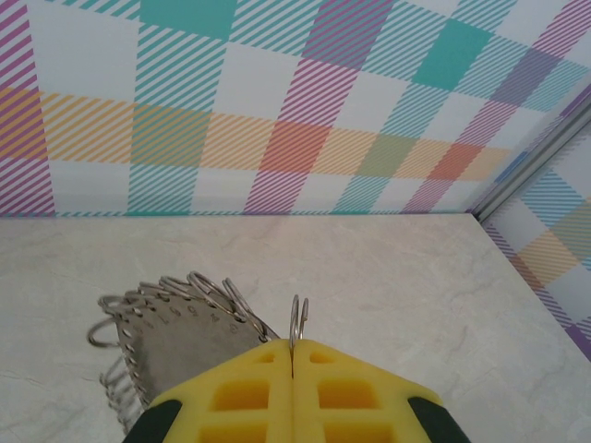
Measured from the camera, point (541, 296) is 0.771 m away.
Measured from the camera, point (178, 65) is 0.385 m away.
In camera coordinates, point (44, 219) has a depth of 0.454 m.
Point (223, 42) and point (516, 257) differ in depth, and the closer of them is point (223, 42).
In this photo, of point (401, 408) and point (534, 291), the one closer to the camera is point (401, 408).
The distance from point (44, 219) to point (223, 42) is 0.312 m.
